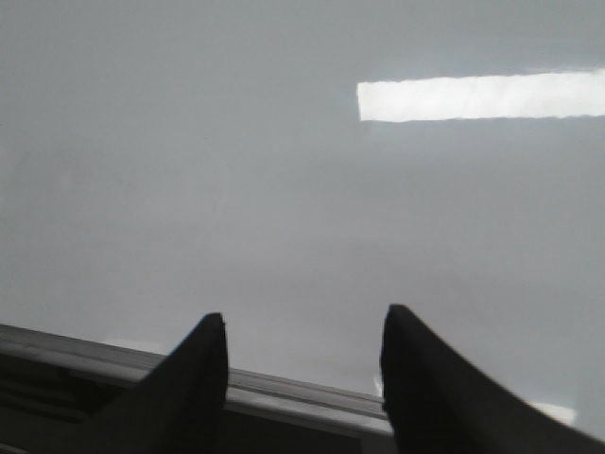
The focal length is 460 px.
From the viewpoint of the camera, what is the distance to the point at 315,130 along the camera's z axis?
0.31 metres

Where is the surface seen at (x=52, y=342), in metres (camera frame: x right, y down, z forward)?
(-0.181, 0.090, 0.333)

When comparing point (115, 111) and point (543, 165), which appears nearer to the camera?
point (543, 165)

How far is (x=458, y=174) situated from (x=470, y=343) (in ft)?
0.33

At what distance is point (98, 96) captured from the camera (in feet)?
1.17

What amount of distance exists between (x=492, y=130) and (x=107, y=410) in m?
0.27

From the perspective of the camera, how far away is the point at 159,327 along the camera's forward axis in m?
0.32

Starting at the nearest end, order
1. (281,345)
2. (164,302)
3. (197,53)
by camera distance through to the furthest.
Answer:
(281,345) → (164,302) → (197,53)

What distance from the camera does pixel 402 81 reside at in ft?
0.99

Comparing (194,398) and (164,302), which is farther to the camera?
(164,302)

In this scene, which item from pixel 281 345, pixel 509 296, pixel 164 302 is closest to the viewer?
pixel 509 296

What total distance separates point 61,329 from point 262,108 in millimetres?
213

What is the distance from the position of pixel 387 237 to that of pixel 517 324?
0.290 feet

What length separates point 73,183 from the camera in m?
0.35

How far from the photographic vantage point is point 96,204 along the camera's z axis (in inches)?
13.51

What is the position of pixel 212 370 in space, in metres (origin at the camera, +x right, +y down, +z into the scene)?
(-0.020, 0.032, 0.097)

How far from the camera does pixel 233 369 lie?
0.30 m

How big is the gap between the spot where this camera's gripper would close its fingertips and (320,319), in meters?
0.18

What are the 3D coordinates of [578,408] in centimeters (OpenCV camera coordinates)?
(14.8, 10.4, 25.5)

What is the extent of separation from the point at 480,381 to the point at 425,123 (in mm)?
237

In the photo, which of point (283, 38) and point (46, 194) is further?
point (46, 194)

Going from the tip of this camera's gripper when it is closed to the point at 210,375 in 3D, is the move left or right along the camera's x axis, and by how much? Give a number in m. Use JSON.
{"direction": "left", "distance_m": 0.020}

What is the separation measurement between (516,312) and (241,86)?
231mm

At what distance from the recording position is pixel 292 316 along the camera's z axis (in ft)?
0.98

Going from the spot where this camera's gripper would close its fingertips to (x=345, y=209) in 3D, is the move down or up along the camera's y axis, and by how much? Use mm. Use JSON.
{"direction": "up", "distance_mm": 37}

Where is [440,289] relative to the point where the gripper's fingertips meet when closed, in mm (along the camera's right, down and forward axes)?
(80, 12, 162)

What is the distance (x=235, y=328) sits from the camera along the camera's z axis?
0.31 meters
